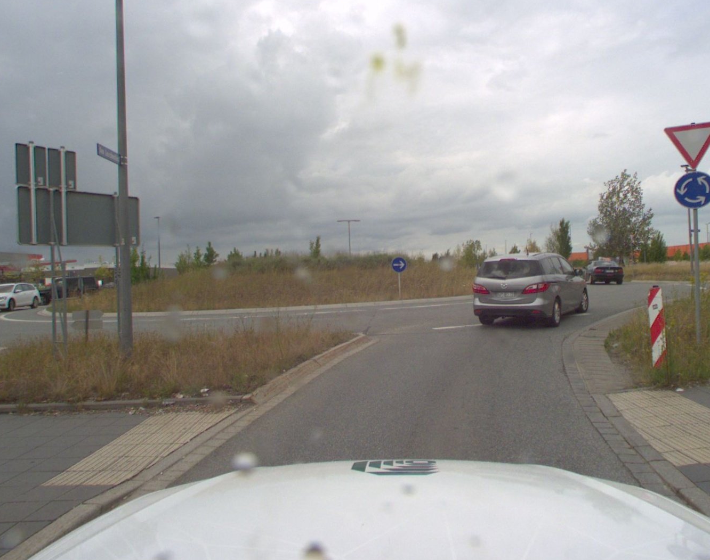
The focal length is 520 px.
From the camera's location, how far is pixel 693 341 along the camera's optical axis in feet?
24.4

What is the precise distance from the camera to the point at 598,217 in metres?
54.3

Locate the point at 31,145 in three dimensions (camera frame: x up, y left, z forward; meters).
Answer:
(2.04, 4.93, 8.20)

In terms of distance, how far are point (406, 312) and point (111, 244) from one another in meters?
8.16

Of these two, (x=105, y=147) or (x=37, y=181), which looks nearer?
(x=105, y=147)

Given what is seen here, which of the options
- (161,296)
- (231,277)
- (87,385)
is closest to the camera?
(87,385)

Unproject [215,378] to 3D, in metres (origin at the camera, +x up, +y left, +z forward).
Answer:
(-1.17, 1.67, 6.42)

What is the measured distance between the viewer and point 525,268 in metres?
10.4

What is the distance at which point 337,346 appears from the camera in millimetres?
8928

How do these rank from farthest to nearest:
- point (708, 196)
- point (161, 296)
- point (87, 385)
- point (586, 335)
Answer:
point (161, 296) > point (586, 335) > point (708, 196) > point (87, 385)

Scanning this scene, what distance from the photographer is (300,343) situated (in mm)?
8785

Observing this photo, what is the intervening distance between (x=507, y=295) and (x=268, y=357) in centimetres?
538

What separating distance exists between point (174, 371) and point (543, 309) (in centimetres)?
704

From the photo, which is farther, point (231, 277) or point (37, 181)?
point (231, 277)

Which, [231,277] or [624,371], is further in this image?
[231,277]

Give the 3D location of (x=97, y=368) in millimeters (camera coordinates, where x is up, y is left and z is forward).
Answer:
(-1108, 3257, 6849)

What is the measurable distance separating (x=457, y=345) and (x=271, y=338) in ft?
10.5

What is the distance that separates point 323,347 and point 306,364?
119 centimetres

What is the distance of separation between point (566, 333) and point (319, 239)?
19.7 metres

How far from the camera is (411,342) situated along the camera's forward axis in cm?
966

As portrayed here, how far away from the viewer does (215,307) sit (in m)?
18.5

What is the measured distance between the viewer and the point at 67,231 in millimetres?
8663

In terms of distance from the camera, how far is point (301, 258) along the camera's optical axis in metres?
26.2
